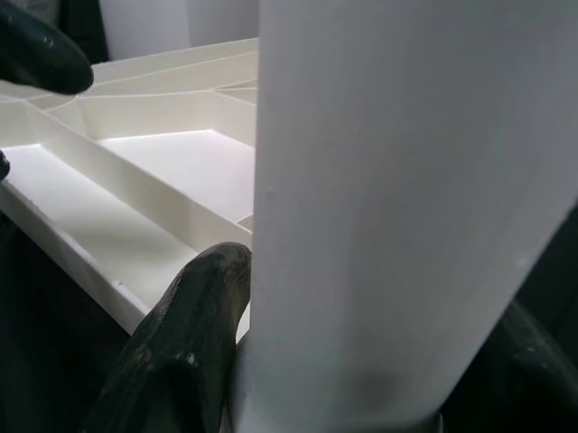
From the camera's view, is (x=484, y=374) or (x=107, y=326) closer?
(x=484, y=374)

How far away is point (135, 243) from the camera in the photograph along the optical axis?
208mm

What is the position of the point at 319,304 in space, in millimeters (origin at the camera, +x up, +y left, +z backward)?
(-13, -4, -53)

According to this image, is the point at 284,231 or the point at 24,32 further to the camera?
the point at 24,32

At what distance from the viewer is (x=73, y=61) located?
4.48 inches

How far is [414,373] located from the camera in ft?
0.182

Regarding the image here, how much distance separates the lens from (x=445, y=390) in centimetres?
6.0

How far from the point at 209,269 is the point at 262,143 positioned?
0.030m

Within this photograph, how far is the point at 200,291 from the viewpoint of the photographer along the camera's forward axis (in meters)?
0.067

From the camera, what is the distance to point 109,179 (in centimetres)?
25.2

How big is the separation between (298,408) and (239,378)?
12 mm

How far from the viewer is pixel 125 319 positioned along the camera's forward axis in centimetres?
14.9

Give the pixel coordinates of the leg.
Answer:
(405,198)

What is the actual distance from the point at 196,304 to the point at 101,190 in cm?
22.8

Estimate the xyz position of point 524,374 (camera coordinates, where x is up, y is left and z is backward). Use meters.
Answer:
(-0.024, -0.035, -0.054)

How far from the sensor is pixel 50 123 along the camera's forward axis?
292 mm

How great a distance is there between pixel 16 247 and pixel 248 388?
0.694 feet
